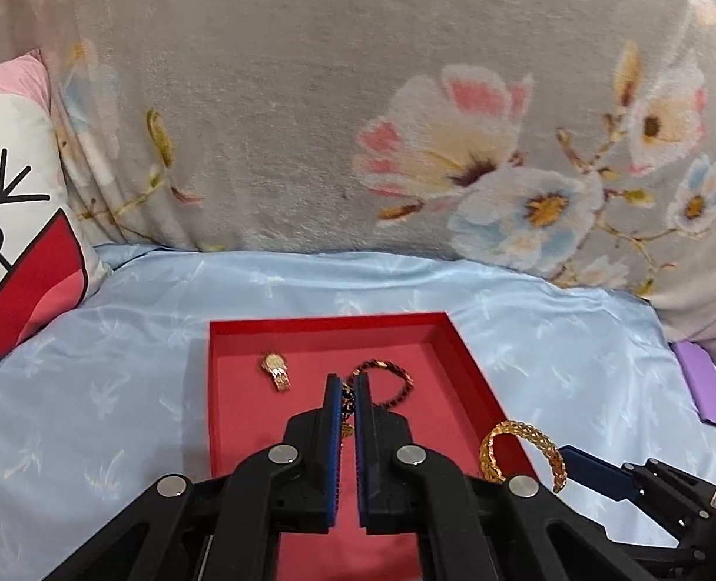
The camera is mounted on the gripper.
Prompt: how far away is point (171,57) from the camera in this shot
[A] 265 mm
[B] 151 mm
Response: [A] 265 mm

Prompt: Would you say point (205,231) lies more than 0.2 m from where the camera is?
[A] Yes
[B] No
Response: [A] Yes

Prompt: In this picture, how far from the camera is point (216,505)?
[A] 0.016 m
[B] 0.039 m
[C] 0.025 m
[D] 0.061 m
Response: [D] 0.061 m

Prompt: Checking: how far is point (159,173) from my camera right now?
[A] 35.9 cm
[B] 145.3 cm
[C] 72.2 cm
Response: [A] 35.9 cm

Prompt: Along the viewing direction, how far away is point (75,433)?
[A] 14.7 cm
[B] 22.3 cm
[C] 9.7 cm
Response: [B] 22.3 cm

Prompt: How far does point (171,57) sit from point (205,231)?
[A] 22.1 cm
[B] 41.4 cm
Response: [A] 22.1 cm

